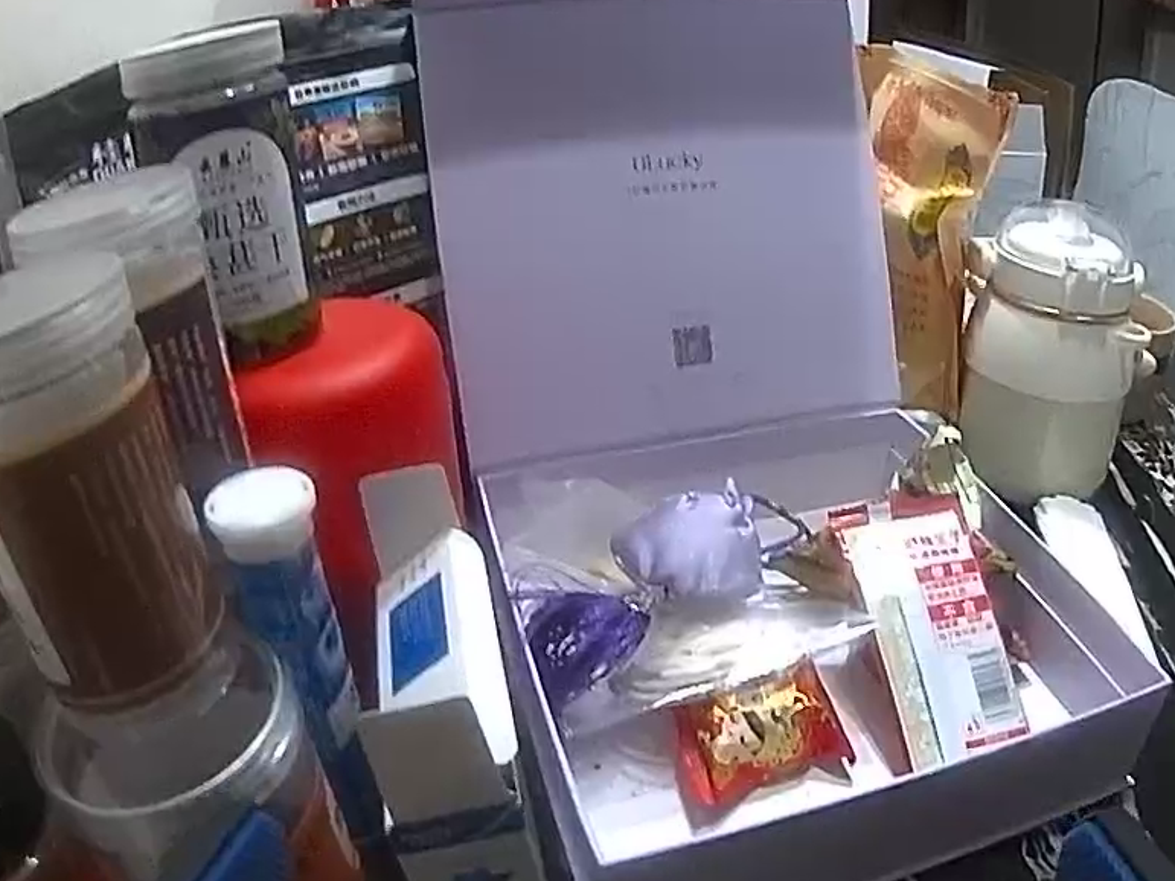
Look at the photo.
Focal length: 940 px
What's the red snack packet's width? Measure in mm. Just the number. 39
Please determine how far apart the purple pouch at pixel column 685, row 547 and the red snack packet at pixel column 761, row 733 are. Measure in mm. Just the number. 82
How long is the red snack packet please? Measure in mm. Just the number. 63
